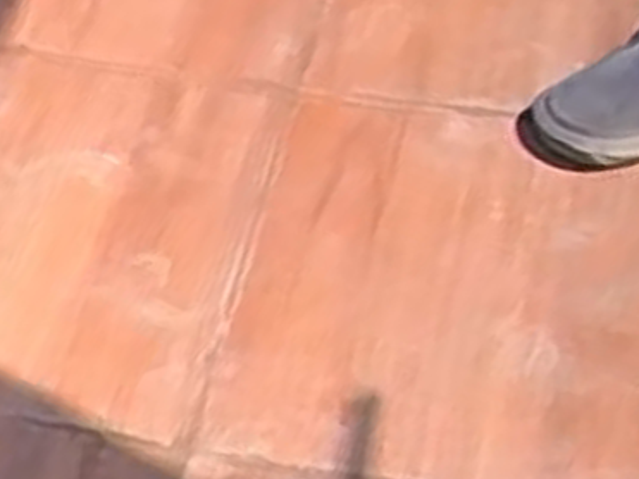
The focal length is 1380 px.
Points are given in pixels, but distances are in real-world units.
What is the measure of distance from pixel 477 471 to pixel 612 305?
0.188 metres

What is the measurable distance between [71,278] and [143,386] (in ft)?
0.450

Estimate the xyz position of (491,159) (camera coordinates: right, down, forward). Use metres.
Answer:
(0.151, -0.070, 1.228)

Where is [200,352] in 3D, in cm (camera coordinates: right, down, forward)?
(-9.7, 9.2, 112.2)

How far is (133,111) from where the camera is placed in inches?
50.54

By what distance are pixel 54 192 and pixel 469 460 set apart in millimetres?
450

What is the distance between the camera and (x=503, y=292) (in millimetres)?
1124

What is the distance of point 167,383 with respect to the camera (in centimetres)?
108.3

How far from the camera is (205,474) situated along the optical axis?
3.401 ft

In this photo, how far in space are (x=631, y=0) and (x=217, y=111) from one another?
0.418m

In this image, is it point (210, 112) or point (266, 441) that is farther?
point (210, 112)

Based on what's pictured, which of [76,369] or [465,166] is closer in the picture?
[76,369]

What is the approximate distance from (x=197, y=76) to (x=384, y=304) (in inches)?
13.12

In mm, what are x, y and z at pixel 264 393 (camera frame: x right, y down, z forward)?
(-44, 123, 1098)

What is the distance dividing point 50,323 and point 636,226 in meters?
0.496

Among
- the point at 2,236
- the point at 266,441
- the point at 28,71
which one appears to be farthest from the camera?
the point at 28,71

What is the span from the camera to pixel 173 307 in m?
1.121

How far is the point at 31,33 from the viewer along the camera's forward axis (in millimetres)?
1352

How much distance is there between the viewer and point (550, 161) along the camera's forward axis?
121.1 centimetres

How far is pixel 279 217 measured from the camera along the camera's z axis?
1.239 m

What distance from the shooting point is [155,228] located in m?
1.189

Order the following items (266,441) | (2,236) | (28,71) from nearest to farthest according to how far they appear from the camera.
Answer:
(266,441) → (2,236) → (28,71)

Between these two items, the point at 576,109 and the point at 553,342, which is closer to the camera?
the point at 553,342
